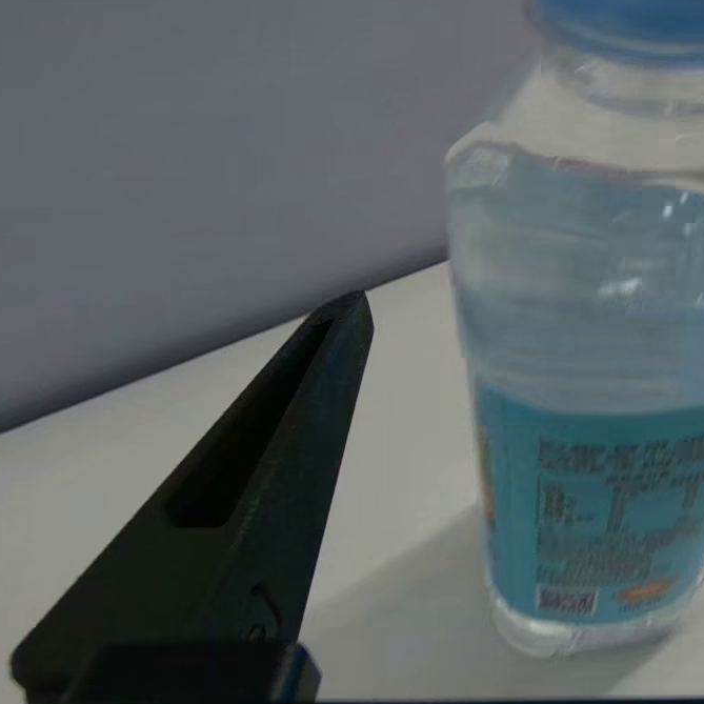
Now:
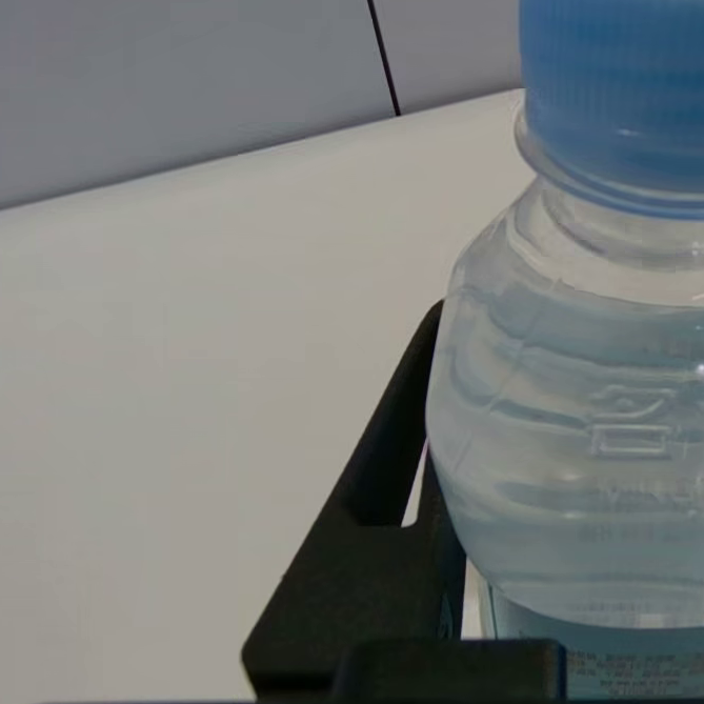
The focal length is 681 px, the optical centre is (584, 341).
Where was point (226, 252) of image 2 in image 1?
out of view
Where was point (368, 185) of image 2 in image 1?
out of view
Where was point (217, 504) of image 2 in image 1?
out of view
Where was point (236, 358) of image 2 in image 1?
out of view
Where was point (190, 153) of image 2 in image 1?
out of view
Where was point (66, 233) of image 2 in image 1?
out of view
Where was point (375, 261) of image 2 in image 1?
out of view
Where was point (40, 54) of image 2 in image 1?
out of view
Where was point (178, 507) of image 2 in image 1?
out of view
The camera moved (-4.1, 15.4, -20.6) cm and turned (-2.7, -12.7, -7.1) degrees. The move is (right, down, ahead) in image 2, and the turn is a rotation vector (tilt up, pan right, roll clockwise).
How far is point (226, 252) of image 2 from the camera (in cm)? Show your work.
Match in image 1: out of view, so can't triangulate
Depth ≈ 37.1 cm
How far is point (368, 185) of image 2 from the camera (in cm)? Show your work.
Match in image 1: out of view, so can't triangulate
Depth ≈ 40.7 cm
